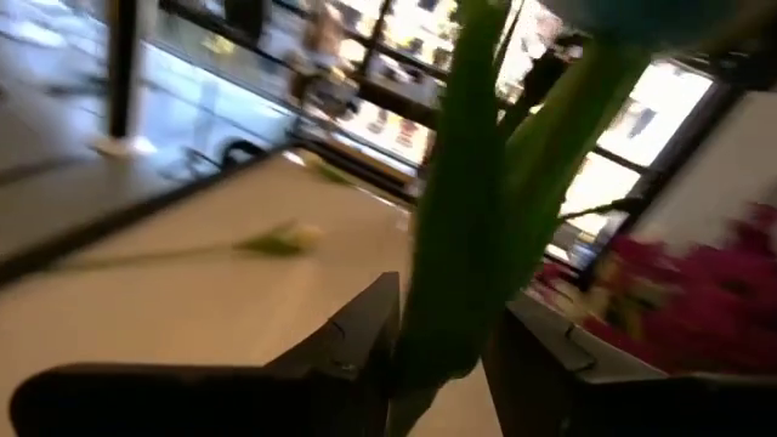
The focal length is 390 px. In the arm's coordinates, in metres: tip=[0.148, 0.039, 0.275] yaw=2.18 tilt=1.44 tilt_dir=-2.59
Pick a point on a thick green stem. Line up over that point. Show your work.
Thick green stem: at (455, 206)
Where the gripper would land: below the image
Gap right in the image ≈ -0.013 m
Gap up in the image ≈ -0.022 m, after correcting for the viewing angle (in raw pixels, the point is above the landing spot)
Image right, in the arm's axes = (cos(yaw), sin(yaw)) = (cos(2.18), sin(2.18)) = (-0.572, 0.820)
Image up, in the arm's axes = (-sin(yaw), cos(yaw)) = (-0.820, -0.572)
Move = gap right × image right + gap up × image up = -0.013 × (-0.572, 0.820) + (-0.022) × (-0.820, -0.572) = (0.025, 0.002) m
Goal = tip + move = (0.148, 0.039) + (0.025, 0.002) = (0.173, 0.041) m
Length of the move = √(0.025² + 0.002²) = 0.025 m
Already lined up (within 0.02 m)? 0.025 ≥ 0.02, so no
